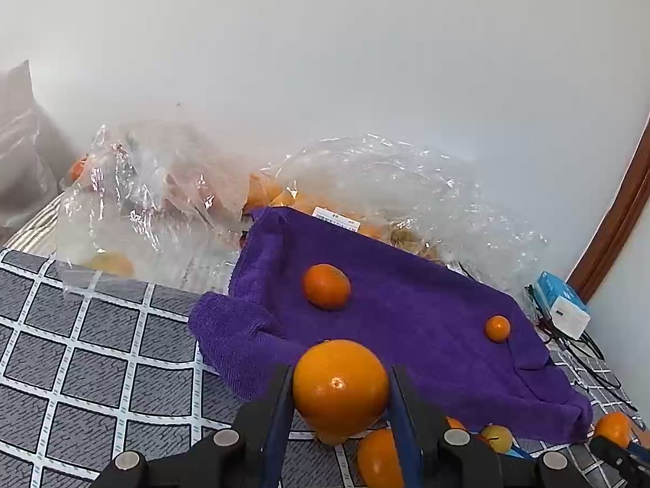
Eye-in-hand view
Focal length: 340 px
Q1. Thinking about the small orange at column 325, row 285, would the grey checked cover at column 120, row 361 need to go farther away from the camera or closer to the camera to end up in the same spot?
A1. farther

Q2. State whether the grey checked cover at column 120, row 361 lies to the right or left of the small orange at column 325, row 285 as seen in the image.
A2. left

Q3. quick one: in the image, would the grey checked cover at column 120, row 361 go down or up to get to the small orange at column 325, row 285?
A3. up

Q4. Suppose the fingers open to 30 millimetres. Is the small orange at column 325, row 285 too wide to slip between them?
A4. yes

